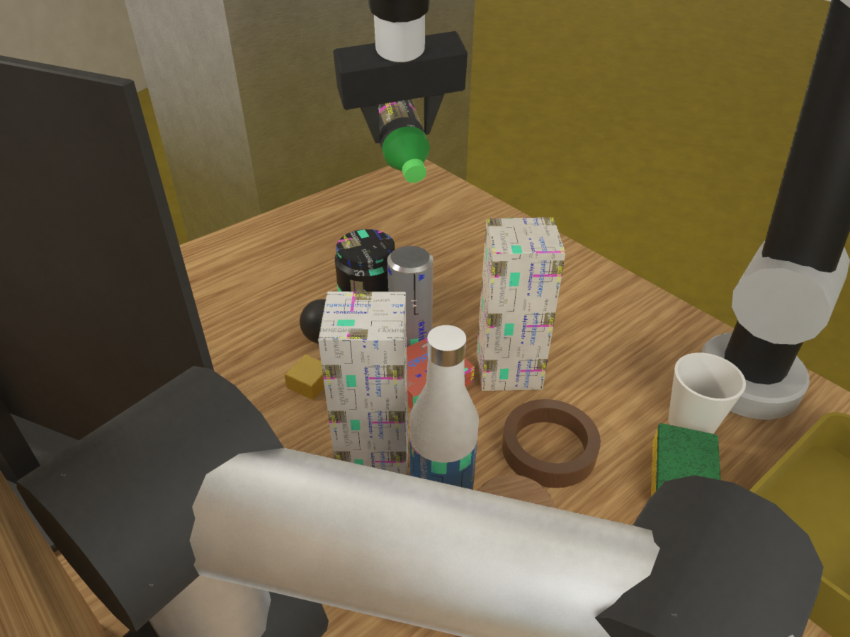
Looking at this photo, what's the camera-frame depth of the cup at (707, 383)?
It's 749 millimeters away.

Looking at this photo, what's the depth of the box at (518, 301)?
It's 709 millimeters away.

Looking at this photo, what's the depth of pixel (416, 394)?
It's 753 millimeters away.

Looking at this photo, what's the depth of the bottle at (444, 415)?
It's 548 millimeters away.

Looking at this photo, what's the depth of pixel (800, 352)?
It's 1755 millimeters away.

